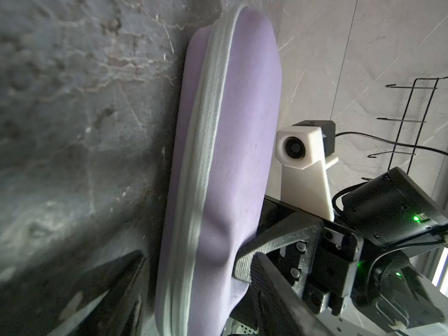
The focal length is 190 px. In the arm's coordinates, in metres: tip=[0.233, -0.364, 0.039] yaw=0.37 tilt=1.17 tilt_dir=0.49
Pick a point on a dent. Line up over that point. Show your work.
Dent: pixel (217, 241)
Spot straight below the gripper: (155, 250)
Gap right in the image: about -0.003 m
Gap up in the image: about 0.022 m
Image right, in the arm's axes = (cos(yaw), sin(yaw)) = (cos(0.37), sin(0.37)) = (0.932, 0.362)
Image up, in the arm's axes = (-sin(yaw), cos(yaw)) = (-0.362, 0.932)
Move = gap right * image right + gap up * image up = -0.003 * (0.932, 0.362) + 0.022 * (-0.362, 0.932) = (-0.011, 0.019) m
Target = tip + move = (0.233, -0.364) + (-0.011, 0.019) = (0.222, -0.345) m
Length of the move = sqrt((-0.011)^2 + 0.019^2) = 0.022 m
Already lined up (within 0.02 m)? 0.022 >= 0.02, so no
